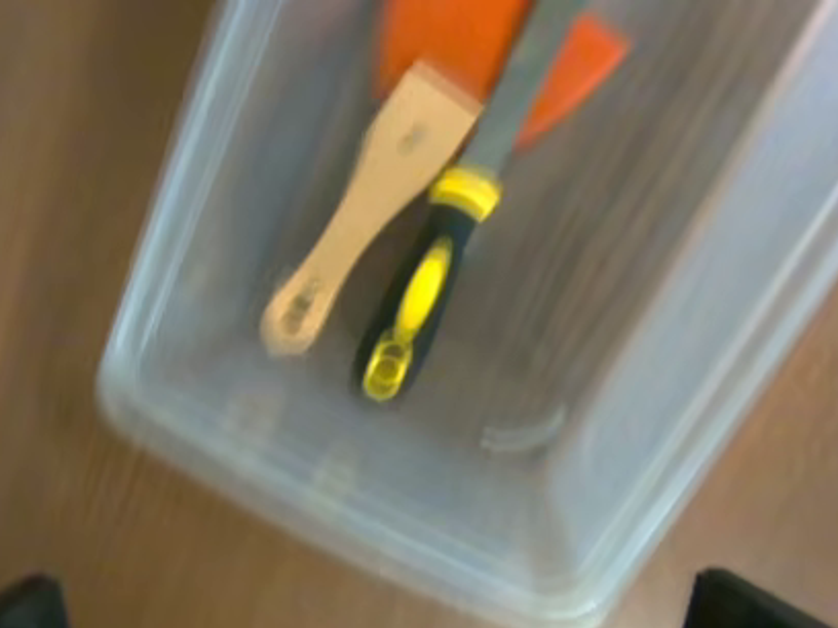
Q1. Reading the photo as a north-up map, which of the black-yellow handle at [465, 193] or the orange scraper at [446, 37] would you reach first when walking in from its northern edge?
A. the black-yellow handle B. the orange scraper
A1. B

Q2. For a loop over y counting down from height-1 in top-left-origin pixel coordinates, which is reached first, the orange scraper or the black-yellow handle at [465, 193]?
A. the orange scraper B. the black-yellow handle
A2. B

